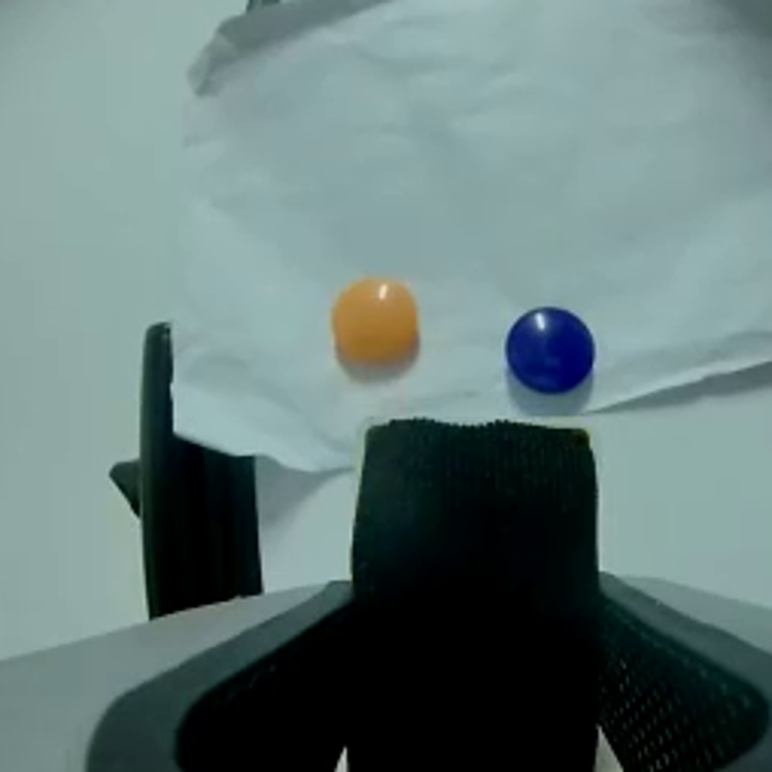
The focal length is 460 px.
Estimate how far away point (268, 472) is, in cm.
14.2
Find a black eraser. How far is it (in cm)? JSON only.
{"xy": [469, 506], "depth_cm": 9.0}
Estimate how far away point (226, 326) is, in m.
0.150
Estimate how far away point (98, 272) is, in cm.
19.1
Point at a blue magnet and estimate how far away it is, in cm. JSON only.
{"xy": [551, 354], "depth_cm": 14.3}
